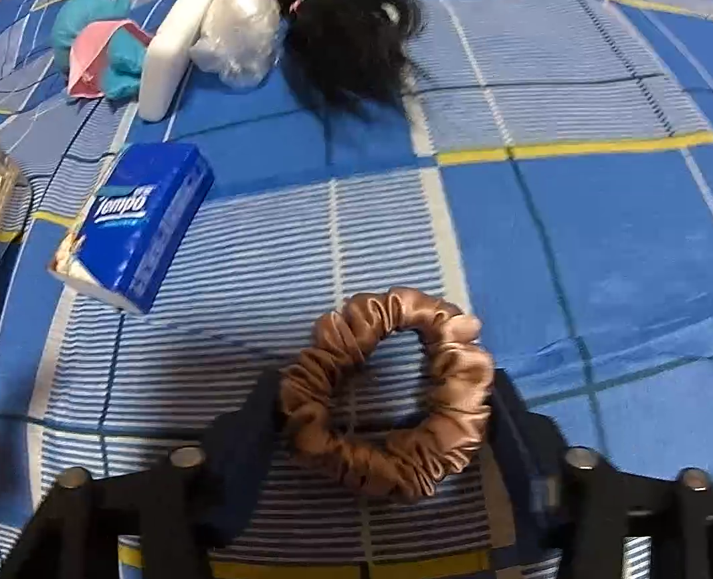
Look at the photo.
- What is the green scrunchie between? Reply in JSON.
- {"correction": "The scrunchie is brown, not green", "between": "the two gripper jaws"}
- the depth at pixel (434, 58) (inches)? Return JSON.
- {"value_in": 7.7}
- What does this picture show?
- A black gripper is around a shiny brown scrunchie on a blue checked cloth, with a Tempo tissue pack and a few other items lying nearby.
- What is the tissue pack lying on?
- A checked cloth
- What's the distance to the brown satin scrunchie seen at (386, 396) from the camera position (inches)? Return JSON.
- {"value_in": 5.0}
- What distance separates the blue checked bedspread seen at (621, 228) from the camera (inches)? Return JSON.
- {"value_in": 5.5}
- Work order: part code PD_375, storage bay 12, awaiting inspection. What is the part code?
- PD_375
